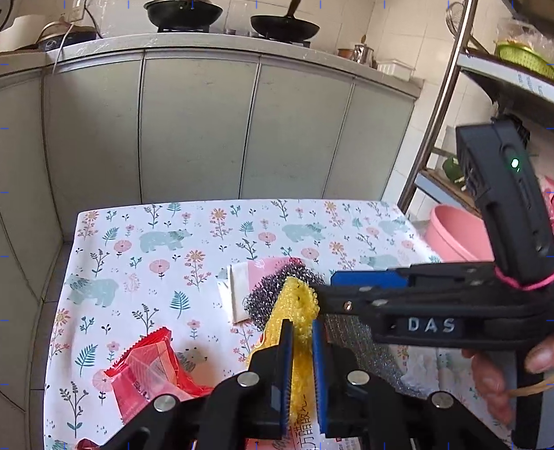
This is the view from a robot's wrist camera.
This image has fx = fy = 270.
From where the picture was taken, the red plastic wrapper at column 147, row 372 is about 14.0 cm away.
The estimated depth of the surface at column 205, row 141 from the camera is 93.4 cm.
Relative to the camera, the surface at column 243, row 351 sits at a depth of 20.5 cm.
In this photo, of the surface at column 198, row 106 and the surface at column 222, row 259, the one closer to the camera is the surface at column 222, row 259.
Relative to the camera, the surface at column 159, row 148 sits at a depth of 88.0 cm.
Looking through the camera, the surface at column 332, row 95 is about 98.8 cm away.
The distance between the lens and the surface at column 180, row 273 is 26.7 cm.
